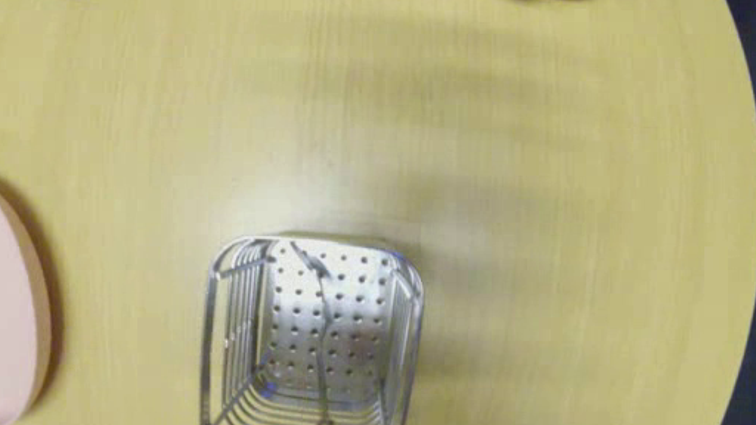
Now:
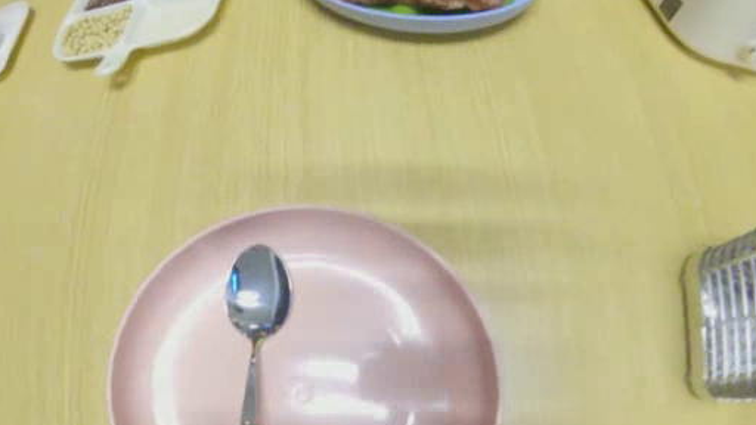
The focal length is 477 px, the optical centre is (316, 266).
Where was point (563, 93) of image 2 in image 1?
[202, 33]
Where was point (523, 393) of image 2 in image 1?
[92, 324]
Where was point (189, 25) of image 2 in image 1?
out of view
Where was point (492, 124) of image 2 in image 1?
[113, 77]
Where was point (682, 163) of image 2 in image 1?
[333, 109]
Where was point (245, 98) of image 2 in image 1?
out of view
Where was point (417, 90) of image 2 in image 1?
[66, 47]
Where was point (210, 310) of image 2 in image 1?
out of view
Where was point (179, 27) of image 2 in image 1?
out of view
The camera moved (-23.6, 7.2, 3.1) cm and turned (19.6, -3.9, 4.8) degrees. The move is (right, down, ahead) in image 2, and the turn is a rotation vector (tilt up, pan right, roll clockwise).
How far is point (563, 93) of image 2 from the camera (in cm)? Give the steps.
In image 1: (202, 33)
Lens distortion: too large to triangulate
Depth ≈ 27.9 cm
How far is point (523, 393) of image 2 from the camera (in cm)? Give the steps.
In image 1: (92, 324)
Lens distortion: too large to triangulate
Depth ≈ 23.6 cm
